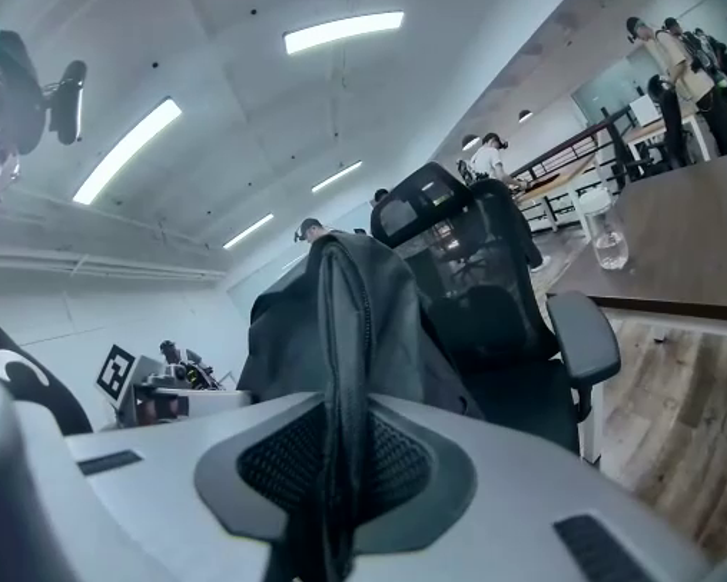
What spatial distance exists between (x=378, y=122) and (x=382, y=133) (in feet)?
0.944

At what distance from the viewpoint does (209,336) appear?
146.14 inches

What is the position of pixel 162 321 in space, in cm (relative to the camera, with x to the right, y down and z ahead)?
(-332.0, 50.5, 273.7)

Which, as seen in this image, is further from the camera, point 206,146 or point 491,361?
point 206,146

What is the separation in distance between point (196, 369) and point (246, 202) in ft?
12.637

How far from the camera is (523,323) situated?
1.950ft

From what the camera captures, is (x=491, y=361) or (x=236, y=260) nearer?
(x=491, y=361)

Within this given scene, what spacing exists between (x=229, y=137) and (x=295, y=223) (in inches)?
113.36

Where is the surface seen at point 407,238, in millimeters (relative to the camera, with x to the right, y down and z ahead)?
(156, -188, 755)

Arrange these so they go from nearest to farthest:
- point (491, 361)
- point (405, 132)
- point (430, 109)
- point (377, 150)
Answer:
1. point (491, 361)
2. point (430, 109)
3. point (405, 132)
4. point (377, 150)

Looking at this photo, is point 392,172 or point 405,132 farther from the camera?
point 392,172

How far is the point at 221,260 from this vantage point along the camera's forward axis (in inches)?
192.50

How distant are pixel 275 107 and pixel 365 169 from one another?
3.183 m

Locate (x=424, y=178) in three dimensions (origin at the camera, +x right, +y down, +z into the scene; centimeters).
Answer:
(19.2, -35.1, 62.2)

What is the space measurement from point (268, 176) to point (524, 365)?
16.892 feet

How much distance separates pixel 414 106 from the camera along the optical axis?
10.864ft

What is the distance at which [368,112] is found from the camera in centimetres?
372.2

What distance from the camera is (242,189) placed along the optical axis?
12.887 ft

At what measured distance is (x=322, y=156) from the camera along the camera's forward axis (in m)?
4.622

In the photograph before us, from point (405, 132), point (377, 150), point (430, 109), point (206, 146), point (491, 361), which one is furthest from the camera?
point (377, 150)

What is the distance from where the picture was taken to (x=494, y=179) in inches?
20.96

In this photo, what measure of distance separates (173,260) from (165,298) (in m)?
0.793

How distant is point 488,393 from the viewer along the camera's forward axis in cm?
62.4
